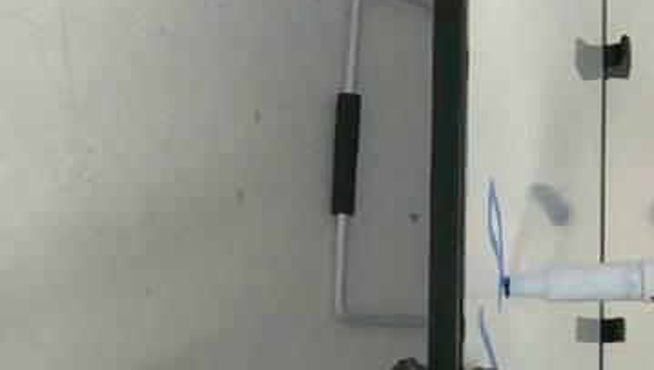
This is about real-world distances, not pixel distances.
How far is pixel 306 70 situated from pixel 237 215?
0.071 m

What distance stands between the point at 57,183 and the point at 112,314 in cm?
4.8

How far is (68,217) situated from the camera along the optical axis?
291mm

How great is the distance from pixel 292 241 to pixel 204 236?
3.7cm

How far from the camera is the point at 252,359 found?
1.037 feet

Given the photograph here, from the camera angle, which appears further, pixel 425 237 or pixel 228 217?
pixel 425 237

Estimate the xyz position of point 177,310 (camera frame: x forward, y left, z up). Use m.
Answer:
(0.305, 0.055, -0.047)

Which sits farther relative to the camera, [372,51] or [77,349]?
[372,51]

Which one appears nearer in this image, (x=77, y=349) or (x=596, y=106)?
(x=77, y=349)

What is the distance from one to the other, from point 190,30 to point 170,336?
11.6cm

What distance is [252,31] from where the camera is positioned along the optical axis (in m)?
0.338

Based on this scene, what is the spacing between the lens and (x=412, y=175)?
1.214ft

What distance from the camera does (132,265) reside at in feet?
0.982

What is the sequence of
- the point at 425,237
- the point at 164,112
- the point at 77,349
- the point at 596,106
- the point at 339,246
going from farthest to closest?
the point at 596,106 → the point at 425,237 → the point at 339,246 → the point at 164,112 → the point at 77,349

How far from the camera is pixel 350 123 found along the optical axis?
355mm

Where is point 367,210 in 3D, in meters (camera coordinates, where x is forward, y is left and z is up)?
(0.354, -0.018, -0.012)

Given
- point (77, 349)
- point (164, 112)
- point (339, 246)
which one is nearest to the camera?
point (77, 349)

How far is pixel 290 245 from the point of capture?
33.2 centimetres

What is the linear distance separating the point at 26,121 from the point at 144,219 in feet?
0.162

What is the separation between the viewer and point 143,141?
0.309 meters

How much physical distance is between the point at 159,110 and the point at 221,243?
54 mm

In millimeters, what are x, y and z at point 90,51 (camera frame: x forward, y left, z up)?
(305, 81, 45)

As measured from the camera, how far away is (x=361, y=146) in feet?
1.173
